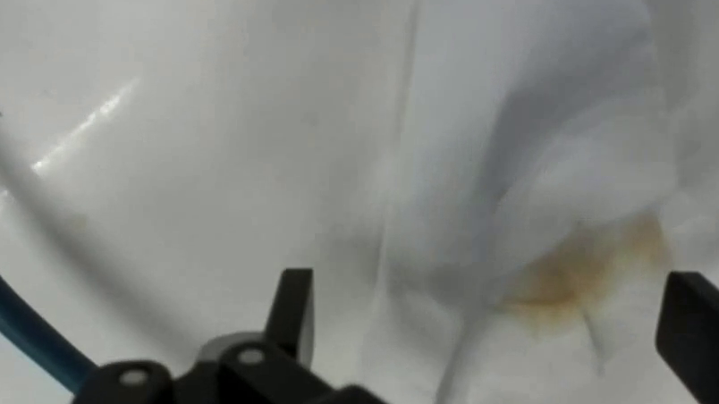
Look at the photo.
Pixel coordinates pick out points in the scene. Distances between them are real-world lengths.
the point at [307, 328] to the point at [302, 281] dist	1.1 centimeters
the point at [294, 321] distance to camera	13.0 centimeters
farther one between the point at [689, 215] and the point at [302, 281]	the point at [689, 215]
the point at [436, 307] depth estimate	19.1 centimeters
shallower of the point at [307, 328] and the point at [201, 254]	the point at [307, 328]
depth reading for the point at [690, 63]	16.8 centimeters
